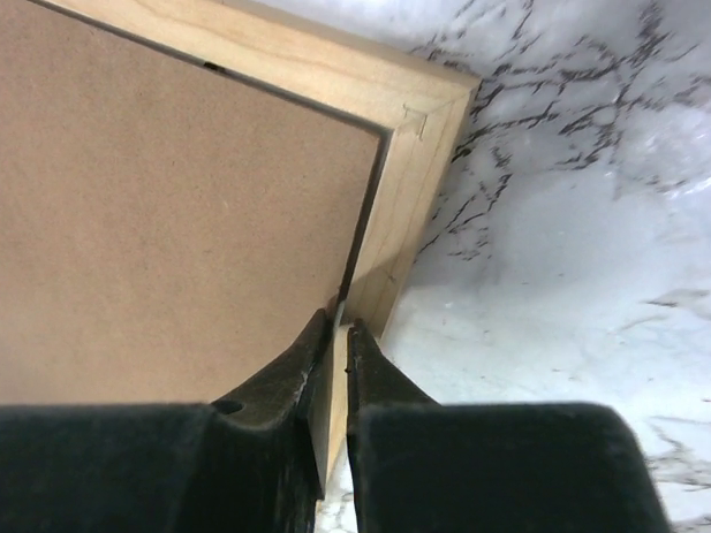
**Please report the distance between the lens and the spot at (512,326).
[A] 0.093 m [B] 0.058 m [C] 0.237 m [D] 0.148 m**
D

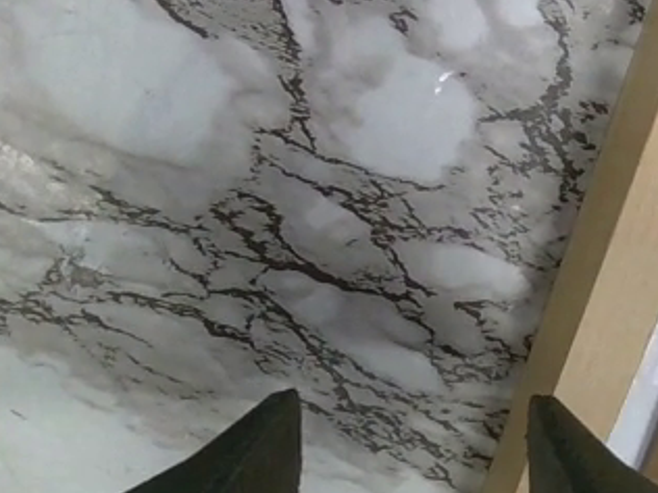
**Please report the distance between the lens and the spot at (382,248).
[A] 0.148 m [B] 0.074 m**
A

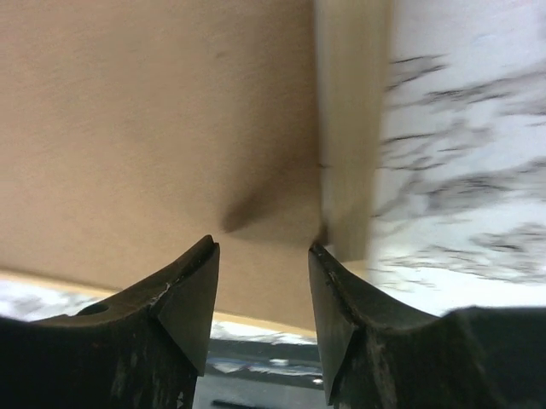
**Please report the distance between the lens and the spot at (495,268).
[A] 0.100 m [B] 0.148 m [C] 0.219 m [D] 0.068 m**
B

